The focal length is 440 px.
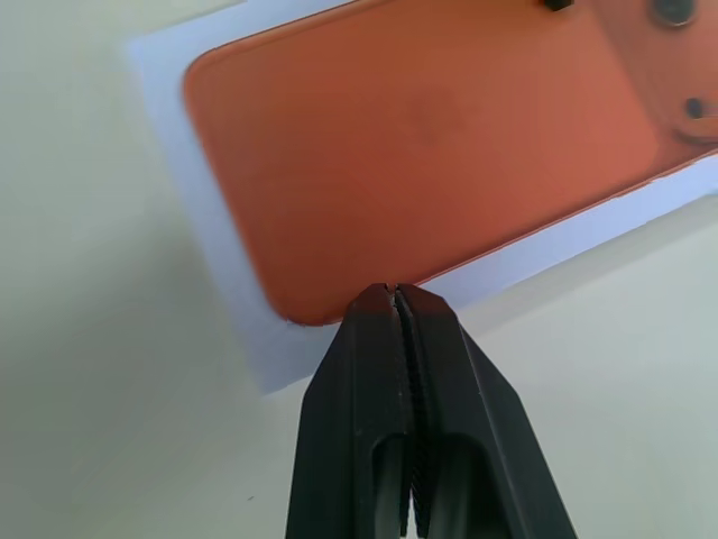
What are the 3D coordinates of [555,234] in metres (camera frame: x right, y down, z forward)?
(0.051, -0.009, 0.111)

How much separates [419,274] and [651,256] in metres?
0.079

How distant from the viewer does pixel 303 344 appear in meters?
0.100

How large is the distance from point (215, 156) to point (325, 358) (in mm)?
61

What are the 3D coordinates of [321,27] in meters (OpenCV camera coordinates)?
(-0.008, -0.063, 0.115)

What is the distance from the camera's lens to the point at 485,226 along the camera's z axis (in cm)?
10.7

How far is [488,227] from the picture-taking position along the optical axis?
10.7 centimetres

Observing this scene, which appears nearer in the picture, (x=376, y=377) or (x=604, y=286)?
(x=376, y=377)

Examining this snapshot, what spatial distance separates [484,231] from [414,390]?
5.4 cm

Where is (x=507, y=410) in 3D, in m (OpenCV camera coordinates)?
(0.022, 0.020, 0.063)

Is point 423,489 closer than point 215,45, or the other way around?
point 423,489

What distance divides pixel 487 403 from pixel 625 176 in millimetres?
87

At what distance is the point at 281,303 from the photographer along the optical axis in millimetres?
100

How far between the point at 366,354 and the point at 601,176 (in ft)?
0.285

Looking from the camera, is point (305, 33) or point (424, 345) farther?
point (305, 33)

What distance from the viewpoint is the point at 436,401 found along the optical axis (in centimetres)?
6.0

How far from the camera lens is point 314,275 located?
0.330ft

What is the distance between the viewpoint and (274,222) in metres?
0.102

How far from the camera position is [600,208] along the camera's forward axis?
11.5 cm

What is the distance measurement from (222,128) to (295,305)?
1.84 inches

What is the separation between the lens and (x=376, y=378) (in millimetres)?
63
